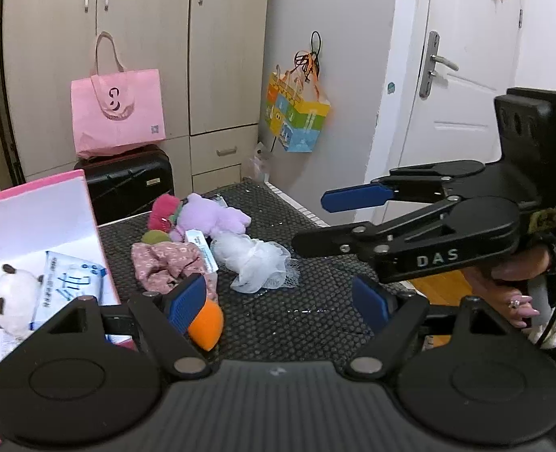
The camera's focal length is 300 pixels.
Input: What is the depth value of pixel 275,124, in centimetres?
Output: 106.3 centimetres
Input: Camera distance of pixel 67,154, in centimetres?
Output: 87.8 centimetres
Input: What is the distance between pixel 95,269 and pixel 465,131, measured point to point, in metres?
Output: 1.309 metres
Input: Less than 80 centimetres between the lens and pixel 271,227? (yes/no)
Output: yes
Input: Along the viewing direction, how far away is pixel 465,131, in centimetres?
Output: 103.0 centimetres
